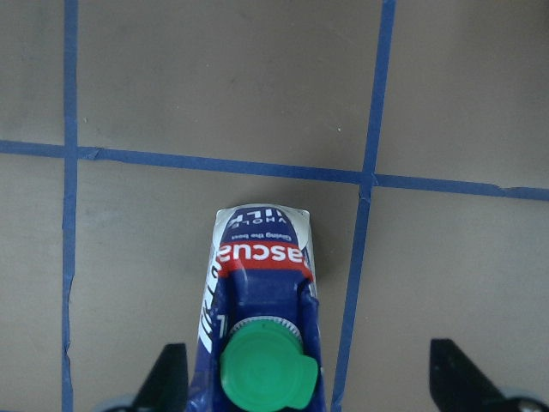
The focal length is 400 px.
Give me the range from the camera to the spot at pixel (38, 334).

338 millimeters

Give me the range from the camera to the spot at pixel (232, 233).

180 millimeters

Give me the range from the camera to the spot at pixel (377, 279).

336 millimeters

